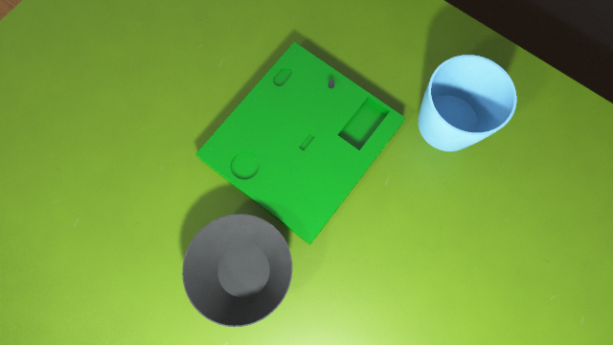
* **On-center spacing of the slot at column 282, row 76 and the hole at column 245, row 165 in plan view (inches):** 5.2
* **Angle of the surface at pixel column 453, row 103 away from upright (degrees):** 90
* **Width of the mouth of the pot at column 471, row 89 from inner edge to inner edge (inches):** 3.8
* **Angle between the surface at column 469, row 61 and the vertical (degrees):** 5
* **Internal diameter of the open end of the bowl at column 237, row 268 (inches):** 4.8
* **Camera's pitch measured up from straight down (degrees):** 15
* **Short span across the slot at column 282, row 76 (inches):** 0.7
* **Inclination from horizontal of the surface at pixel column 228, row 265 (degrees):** 0
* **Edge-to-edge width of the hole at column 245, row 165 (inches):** 1.5
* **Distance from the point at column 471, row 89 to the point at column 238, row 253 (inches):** 14.6
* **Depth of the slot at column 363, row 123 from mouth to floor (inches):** 0.6
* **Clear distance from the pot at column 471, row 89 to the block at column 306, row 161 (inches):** 0.7
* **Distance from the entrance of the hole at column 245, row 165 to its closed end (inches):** 0.2
